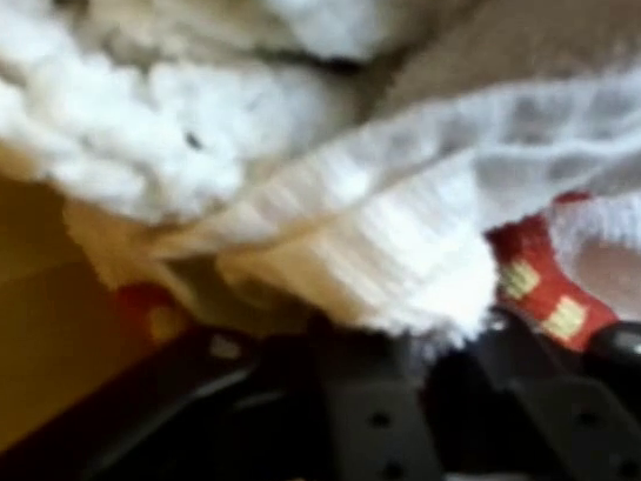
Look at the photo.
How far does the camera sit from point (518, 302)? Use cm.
14 centimetres
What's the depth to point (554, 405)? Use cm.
11 centimetres
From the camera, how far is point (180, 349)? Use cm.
12 centimetres
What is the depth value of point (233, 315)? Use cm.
14 centimetres
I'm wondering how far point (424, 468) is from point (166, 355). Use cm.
4 centimetres
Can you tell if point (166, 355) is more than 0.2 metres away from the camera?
no
